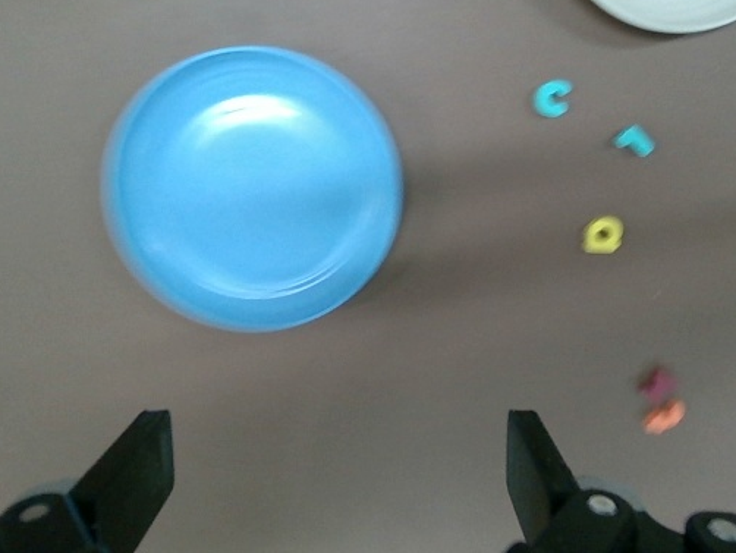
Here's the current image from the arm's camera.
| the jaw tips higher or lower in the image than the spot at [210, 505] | higher |
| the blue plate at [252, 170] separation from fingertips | 0.263 m |
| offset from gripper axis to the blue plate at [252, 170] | 0.077 m to the left, 0.067 m up |
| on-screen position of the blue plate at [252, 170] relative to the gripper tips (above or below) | above |
